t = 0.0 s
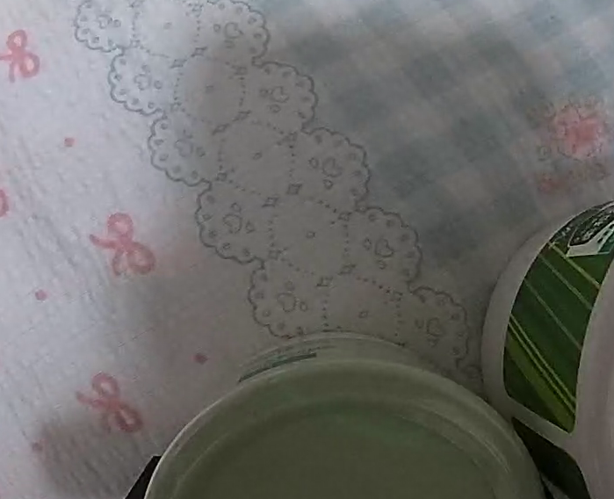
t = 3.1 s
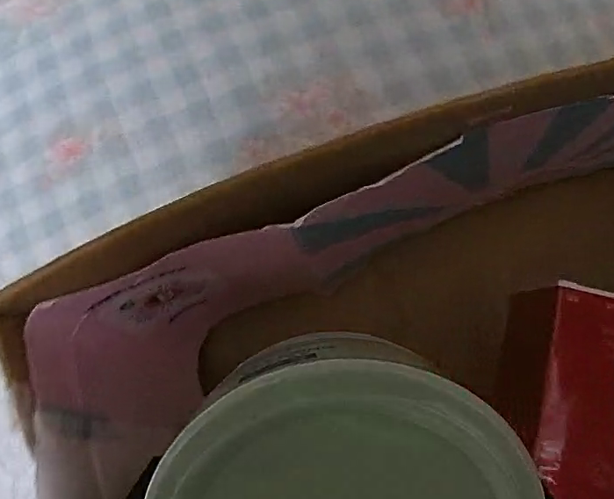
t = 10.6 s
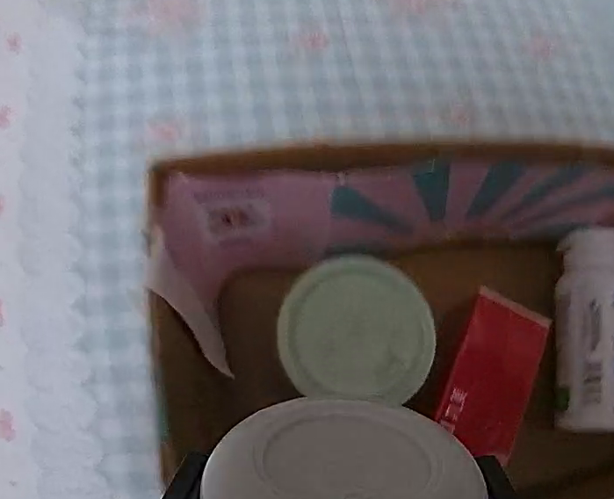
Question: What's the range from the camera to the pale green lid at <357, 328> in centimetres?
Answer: 20.2

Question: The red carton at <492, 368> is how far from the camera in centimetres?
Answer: 22.0

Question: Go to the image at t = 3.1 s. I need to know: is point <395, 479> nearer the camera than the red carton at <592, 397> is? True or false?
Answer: True

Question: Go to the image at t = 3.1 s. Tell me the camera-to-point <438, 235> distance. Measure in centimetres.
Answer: 18.5

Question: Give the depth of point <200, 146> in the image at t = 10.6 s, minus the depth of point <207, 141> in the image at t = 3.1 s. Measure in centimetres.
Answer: 7.2

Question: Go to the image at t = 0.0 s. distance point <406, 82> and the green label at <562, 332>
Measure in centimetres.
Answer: 7.2

